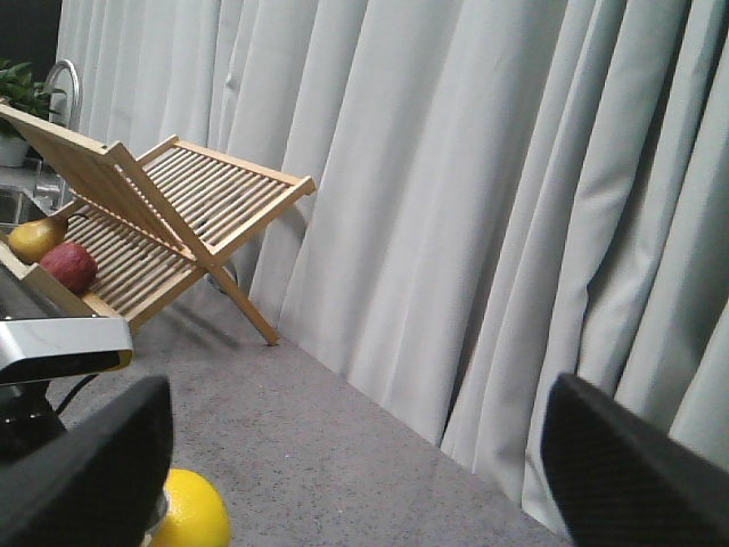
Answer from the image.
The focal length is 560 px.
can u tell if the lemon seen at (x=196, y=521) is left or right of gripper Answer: Left
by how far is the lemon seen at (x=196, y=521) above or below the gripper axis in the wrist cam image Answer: Down: 211 mm
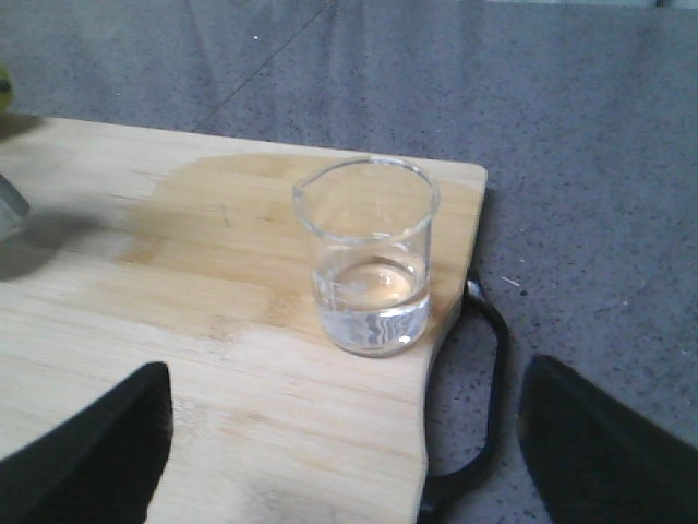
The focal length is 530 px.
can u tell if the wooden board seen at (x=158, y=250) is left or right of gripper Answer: Left
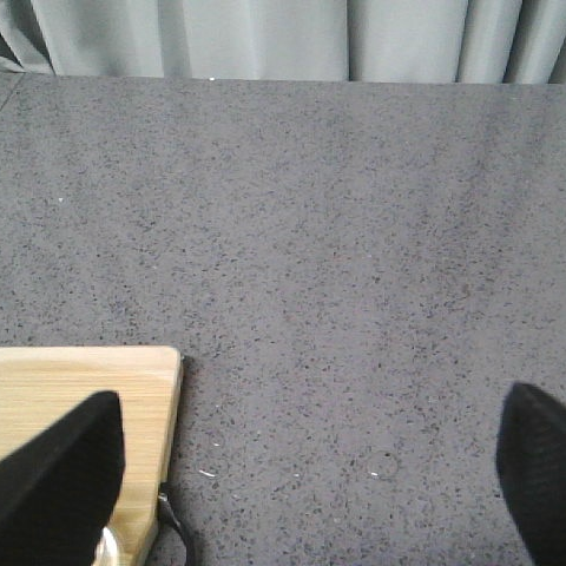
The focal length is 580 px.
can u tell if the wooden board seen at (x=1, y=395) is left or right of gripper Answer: Left
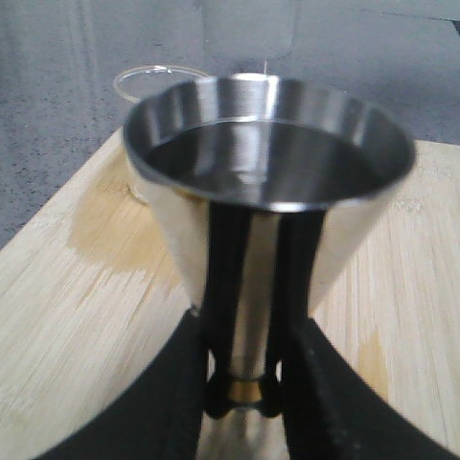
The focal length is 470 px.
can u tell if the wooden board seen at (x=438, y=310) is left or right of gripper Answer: Right
